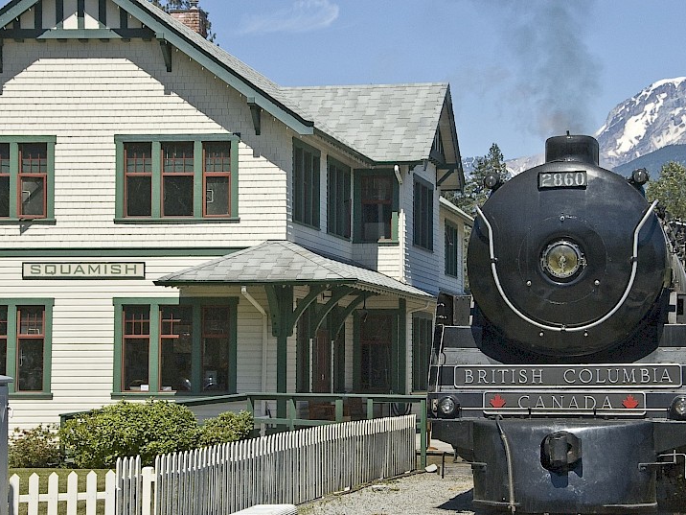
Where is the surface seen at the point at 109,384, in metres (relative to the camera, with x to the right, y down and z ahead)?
(-4.16, 2.26, 21.31)

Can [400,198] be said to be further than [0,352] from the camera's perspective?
Yes

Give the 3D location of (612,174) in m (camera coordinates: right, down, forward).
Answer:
(2.48, -0.77, 10.91)

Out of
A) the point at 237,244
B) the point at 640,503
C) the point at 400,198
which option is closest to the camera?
the point at 640,503

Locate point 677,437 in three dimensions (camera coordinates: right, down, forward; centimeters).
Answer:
(293, 158, 1037)

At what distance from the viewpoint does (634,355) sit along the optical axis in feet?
36.1

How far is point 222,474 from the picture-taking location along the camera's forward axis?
12.1 metres

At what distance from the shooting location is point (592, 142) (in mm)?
11532

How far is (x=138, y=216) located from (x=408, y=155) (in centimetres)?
632

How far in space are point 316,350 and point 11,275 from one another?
5783mm

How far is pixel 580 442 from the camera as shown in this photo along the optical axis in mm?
10280

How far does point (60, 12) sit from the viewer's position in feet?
71.5

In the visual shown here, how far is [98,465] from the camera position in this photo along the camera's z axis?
1653 centimetres

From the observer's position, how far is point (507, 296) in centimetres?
1107

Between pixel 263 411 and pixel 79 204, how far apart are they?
5.07 meters

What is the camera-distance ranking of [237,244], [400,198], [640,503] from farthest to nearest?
1. [400,198]
2. [237,244]
3. [640,503]

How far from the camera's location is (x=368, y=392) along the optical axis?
25.3 metres

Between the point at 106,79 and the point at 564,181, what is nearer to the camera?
the point at 564,181

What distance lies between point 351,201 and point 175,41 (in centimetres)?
581

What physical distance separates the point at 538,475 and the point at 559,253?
2004mm

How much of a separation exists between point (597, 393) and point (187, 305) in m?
11.7

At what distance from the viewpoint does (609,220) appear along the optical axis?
10735mm

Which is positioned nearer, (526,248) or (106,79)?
(526,248)
